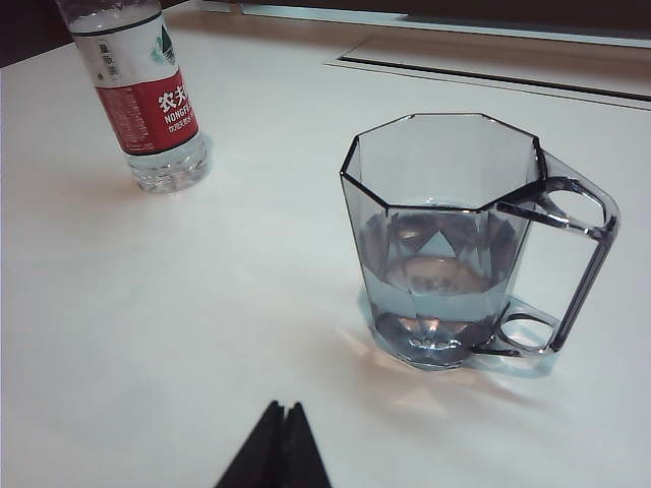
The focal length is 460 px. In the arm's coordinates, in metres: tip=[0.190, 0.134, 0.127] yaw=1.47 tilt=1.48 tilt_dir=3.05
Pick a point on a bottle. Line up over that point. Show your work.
Bottle: pixel (123, 41)
Where the gripper would land: below the picture
Error right in the picture ≈ -0.134 m
Error up in the picture ≈ 0.272 m
Picture right, in the arm's axes = (cos(yaw), sin(yaw)) = (cos(1.47), sin(1.47)) = (0.101, 0.995)
Picture up, in the arm's axes = (-sin(yaw), cos(yaw)) = (-0.995, 0.101)
Move = error right × picture right + error up × picture up = -0.134 × (0.101, 0.995) + 0.272 × (-0.995, 0.101) = (-0.284, -0.106) m
Goal = tip + move = (0.190, 0.134) + (-0.284, -0.106) = (-0.094, 0.028) m
Length of the move = √((-0.284)² + (-0.106)²) = 0.303 m
Lined up to begin with (within 0.02 m)? 0.303 ≥ 0.02, so no
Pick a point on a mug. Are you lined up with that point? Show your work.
Mug: pixel (446, 190)
Where the gripper would land: below the picture
Error right in the picture ≈ 0.063 m
Error up in the picture ≈ 0.154 m
Picture right, in the arm's axes = (cos(yaw), sin(yaw)) = (cos(1.47), sin(1.47)) = (0.101, 0.995)
Picture up, in the arm's axes = (-sin(yaw), cos(yaw)) = (-0.995, 0.101)
Move = error right × picture right + error up × picture up = 0.063 × (0.101, 0.995) + 0.154 × (-0.995, 0.101) = (-0.147, 0.078) m
Goal = tip + move = (0.190, 0.134) + (-0.147, 0.078) = (0.043, 0.212) m
Length of the move = √((-0.147)² + 0.078²) = 0.166 m
Lined up (within 0.02 m)? 0.166 ≥ 0.02, so no
